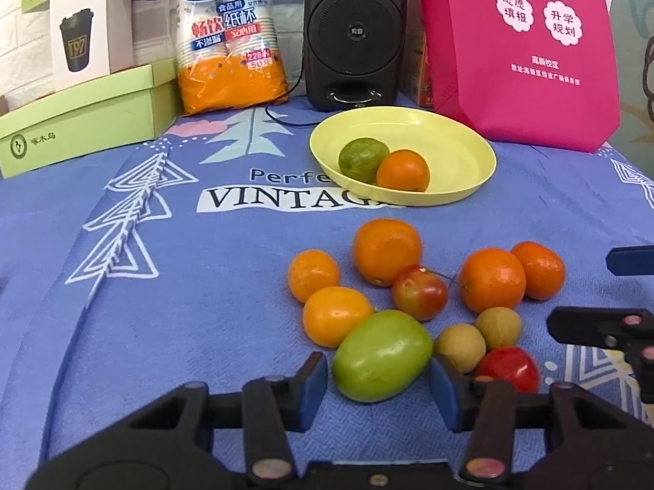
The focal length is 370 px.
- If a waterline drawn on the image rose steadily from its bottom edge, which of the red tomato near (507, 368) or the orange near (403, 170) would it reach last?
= the orange
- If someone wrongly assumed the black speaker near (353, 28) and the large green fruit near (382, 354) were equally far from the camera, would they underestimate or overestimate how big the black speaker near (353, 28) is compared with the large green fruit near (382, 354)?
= underestimate
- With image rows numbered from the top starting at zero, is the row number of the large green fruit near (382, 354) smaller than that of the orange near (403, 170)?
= no
